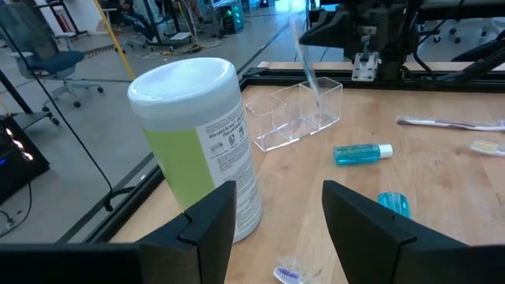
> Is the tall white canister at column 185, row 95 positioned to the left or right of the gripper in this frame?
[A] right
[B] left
B
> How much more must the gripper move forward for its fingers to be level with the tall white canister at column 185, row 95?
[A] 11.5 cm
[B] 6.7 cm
A
